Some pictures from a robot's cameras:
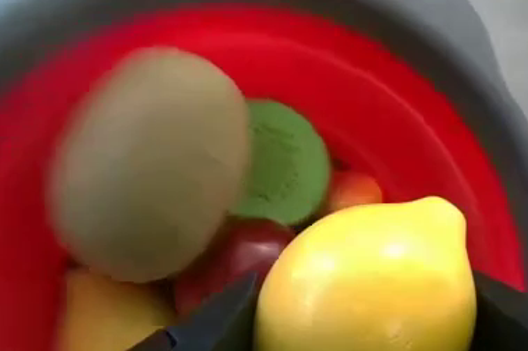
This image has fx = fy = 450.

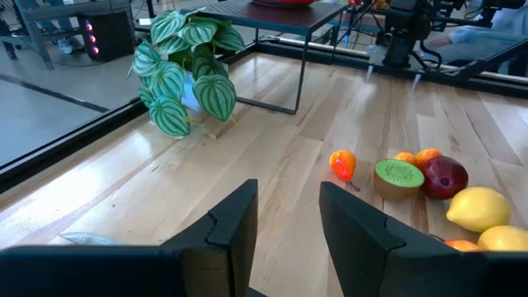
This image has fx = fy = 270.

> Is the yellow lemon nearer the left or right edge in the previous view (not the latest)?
right
